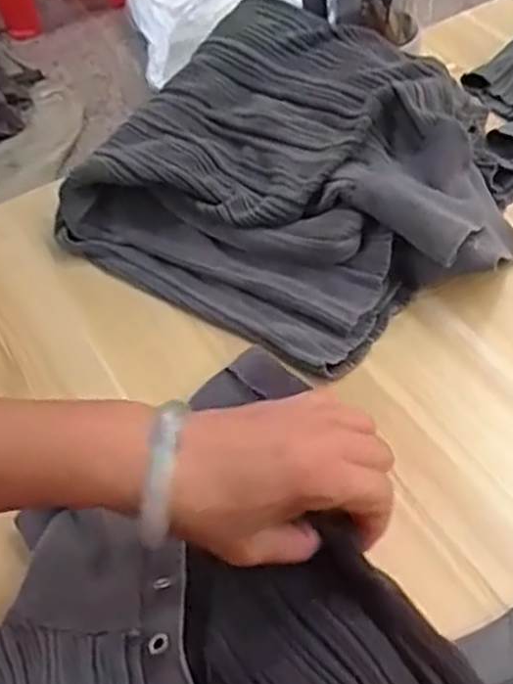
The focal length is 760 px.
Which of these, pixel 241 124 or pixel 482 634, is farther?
pixel 241 124

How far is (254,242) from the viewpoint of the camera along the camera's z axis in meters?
0.553

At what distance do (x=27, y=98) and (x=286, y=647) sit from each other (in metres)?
1.803

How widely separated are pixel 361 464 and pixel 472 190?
268 millimetres

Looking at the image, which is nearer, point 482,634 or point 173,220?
point 482,634

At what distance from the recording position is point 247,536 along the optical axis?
0.345 metres

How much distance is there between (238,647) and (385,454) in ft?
0.385

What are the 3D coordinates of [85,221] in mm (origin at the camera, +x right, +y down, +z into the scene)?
(-125, -89, 595)

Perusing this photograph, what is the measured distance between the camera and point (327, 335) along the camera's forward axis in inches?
20.06

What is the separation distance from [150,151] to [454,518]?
0.341 m

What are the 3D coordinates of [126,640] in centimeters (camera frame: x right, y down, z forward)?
(-6.4, 15.2, 39.3)

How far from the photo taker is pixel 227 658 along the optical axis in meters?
0.365

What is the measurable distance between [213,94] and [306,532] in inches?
14.86

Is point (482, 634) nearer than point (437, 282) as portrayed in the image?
Yes

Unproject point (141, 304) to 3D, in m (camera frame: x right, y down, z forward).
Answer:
(-0.081, -0.026, 0.571)

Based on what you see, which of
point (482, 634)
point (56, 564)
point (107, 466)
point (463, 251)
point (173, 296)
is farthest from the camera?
point (173, 296)

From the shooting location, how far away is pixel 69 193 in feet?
1.936

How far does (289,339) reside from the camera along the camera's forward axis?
513 mm

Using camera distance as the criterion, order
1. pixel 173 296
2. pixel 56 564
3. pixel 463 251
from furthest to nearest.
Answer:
pixel 173 296, pixel 463 251, pixel 56 564

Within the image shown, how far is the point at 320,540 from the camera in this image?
14.80 inches

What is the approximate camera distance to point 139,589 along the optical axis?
42.0cm

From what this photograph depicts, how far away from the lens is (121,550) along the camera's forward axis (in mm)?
432

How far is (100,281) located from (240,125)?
0.519ft
